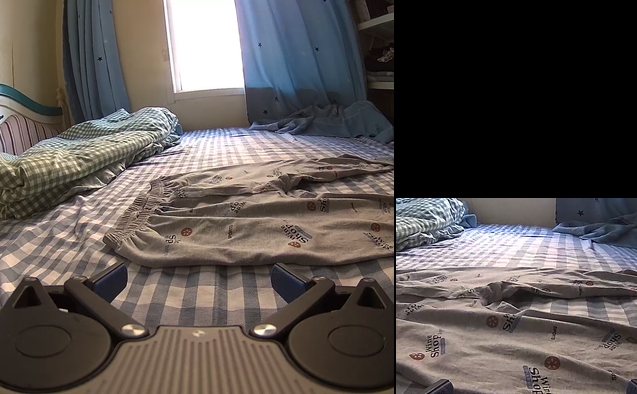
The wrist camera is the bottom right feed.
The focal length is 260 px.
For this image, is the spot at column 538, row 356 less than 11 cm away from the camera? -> No.
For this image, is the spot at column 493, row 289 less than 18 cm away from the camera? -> No.
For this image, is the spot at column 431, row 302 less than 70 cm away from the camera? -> Yes.
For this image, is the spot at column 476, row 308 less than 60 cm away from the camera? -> Yes.
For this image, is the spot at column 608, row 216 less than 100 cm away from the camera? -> No.
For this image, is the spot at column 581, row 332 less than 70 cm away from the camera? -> Yes.
